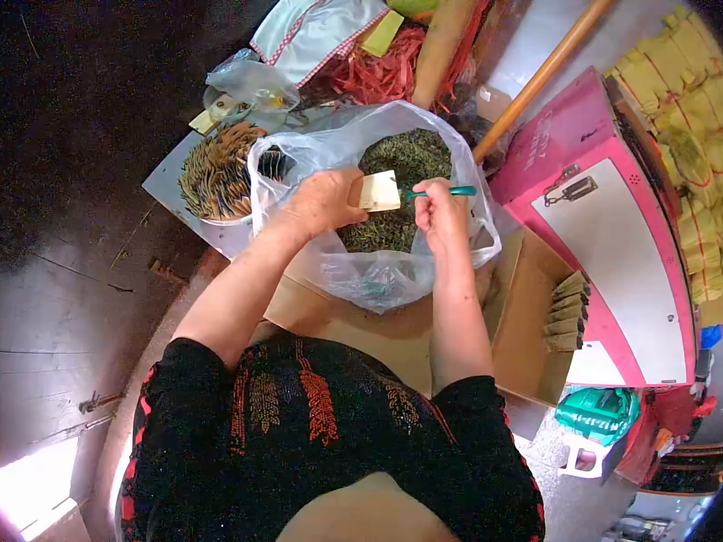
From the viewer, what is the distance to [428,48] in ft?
1.38

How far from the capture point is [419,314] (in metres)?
0.46

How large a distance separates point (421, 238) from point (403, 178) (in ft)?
0.39

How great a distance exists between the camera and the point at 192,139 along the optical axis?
17.44 inches

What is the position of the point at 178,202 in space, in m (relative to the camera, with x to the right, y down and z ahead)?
(-0.338, -0.125, 0.419)

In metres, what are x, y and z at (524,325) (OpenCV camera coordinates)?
(0.358, 0.121, 0.525)

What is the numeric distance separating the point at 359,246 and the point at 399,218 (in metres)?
0.09

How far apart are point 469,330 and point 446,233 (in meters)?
0.13

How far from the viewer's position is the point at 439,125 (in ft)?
1.25

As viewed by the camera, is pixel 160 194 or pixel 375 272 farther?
pixel 160 194

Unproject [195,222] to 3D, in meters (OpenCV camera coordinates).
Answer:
(-0.293, -0.085, 0.422)

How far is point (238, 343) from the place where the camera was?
26.8 centimetres

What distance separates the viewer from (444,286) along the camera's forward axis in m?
0.35

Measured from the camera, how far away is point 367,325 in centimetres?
45.8

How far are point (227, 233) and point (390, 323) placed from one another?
1.045 feet

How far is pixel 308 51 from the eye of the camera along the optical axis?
0.42m

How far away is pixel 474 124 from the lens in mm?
813

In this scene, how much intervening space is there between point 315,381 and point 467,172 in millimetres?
365

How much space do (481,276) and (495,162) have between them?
43.4 centimetres
